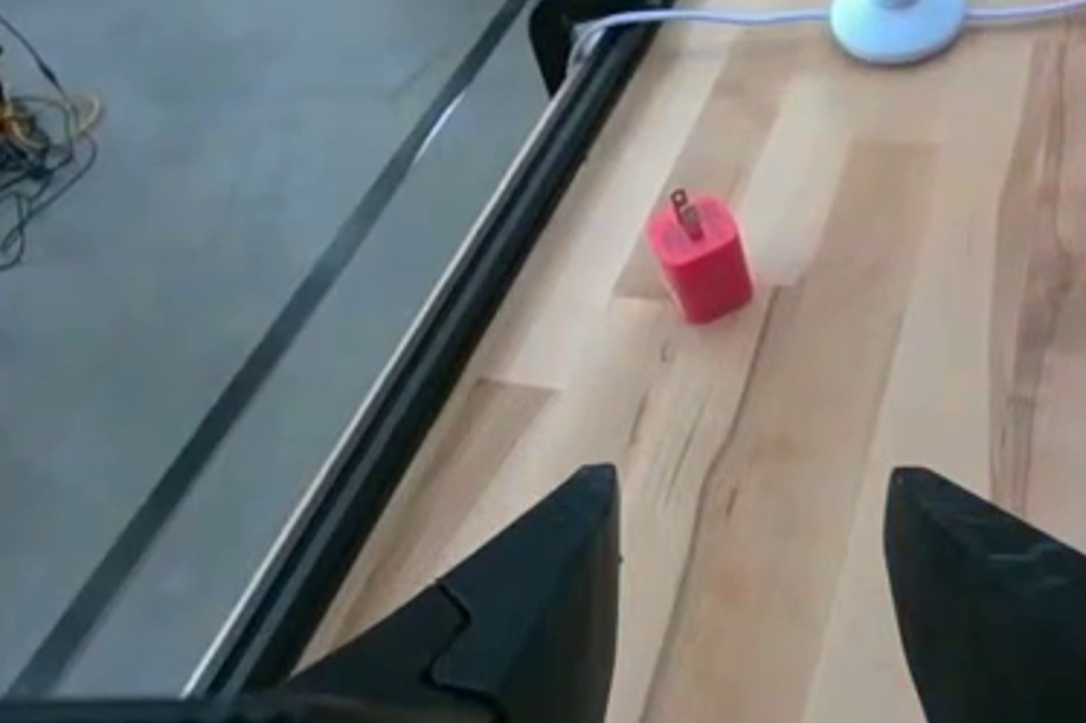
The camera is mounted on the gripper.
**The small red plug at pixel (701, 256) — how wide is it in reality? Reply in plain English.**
Something like 0.036 m.

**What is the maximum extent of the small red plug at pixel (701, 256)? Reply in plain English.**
around 0.057 m

